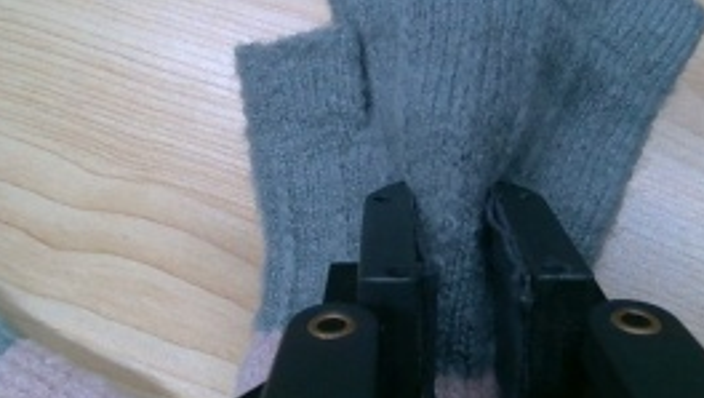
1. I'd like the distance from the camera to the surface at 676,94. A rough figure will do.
18 cm
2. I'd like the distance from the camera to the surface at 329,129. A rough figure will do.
15 cm
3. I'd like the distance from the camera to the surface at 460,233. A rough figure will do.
10 cm
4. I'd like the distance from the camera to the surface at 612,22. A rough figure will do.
14 cm
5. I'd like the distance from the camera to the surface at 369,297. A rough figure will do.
8 cm
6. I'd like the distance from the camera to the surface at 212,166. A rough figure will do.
20 cm
